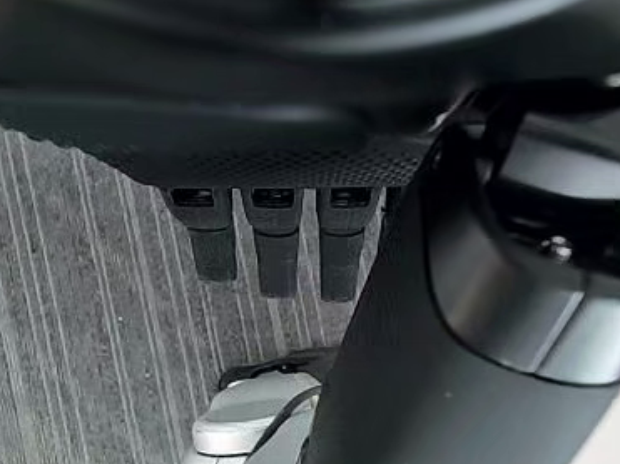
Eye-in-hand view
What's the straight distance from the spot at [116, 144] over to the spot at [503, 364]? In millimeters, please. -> 60
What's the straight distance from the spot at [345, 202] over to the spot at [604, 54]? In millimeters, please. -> 83
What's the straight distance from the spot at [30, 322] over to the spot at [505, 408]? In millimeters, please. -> 663
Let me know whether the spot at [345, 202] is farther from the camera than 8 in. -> No.
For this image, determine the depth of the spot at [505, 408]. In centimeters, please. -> 6.4
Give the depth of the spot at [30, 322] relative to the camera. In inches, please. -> 24.1
